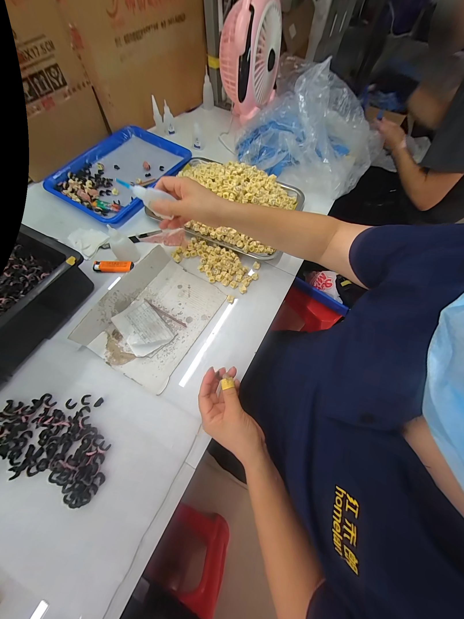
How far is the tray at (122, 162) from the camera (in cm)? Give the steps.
Edges: (43, 184), (191, 153)
True size ≈ 41.4 cm
Apparent size = √((191 - 43)² + (184 - 153)²) = 151 px
Focal length ≈ 200 px
Distance = focal length × true size / apparent size = 200 × 41.4 / 151 = 54.8 cm
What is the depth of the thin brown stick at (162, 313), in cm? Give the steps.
Edges: (144, 301), (186, 327)
True size ≈ 9.7 cm
Apparent size = √((186 - 144)² + (327 - 301)²) = 49 px
Distance = focal length × true size / apparent size = 200 × 9.7 / 49 = 39.6 cm
